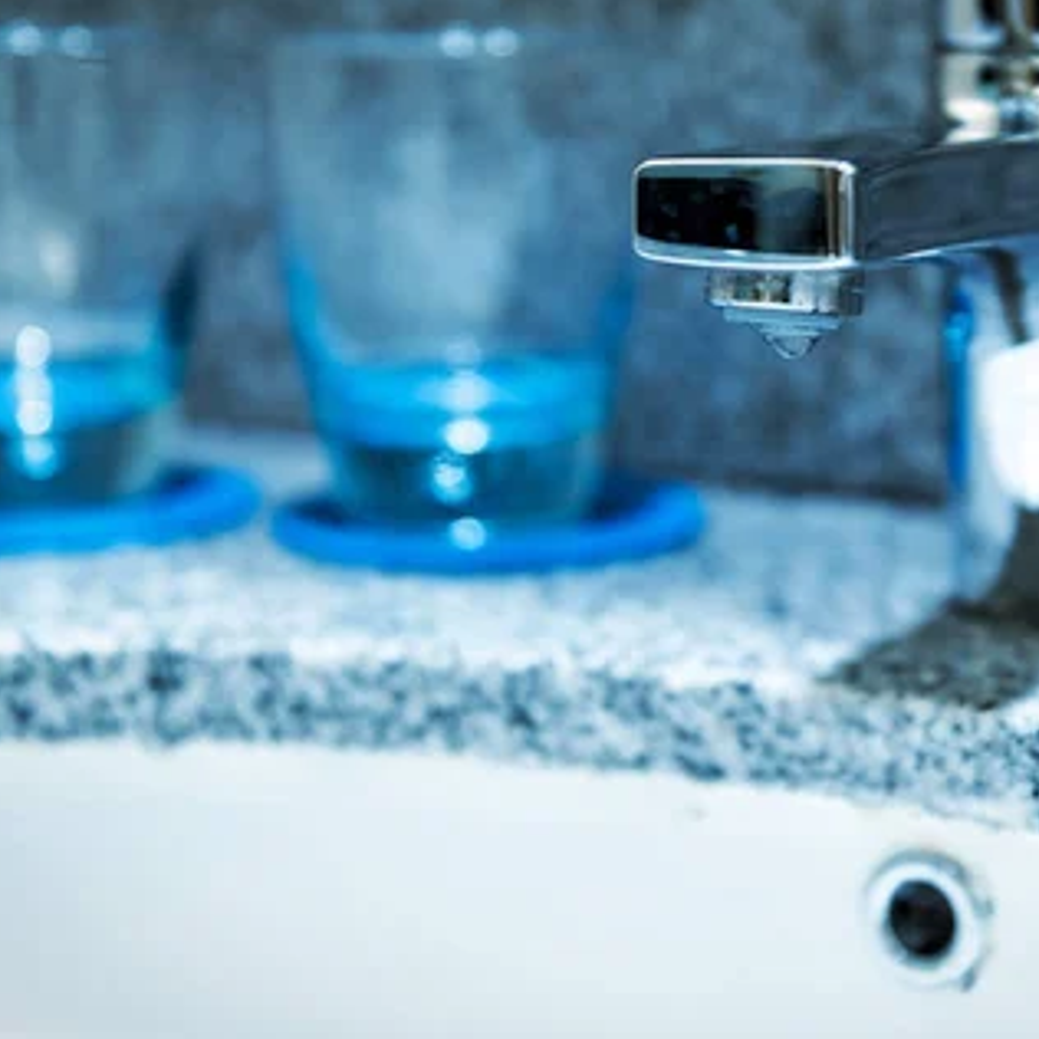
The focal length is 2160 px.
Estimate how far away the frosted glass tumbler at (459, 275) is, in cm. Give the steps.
Opposite edges: (459, 28), (459, 519)
Physical size ≈ 13.1 cm
Size in the image = 519 - 28 = 491 px
Depth = focal length × physical size / size in the image = 2160 × 13.1 / 491 = 57.6 cm
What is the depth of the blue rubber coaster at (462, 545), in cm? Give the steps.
Opposite edges: (277, 542), (705, 515)
Physical size ≈ 11.7 cm
Size in the image = √((705 - 277)² + (542 - 515)²) = 429 px
Depth = focal length × physical size / size in the image = 2160 × 11.7 / 429 = 58.9 cm
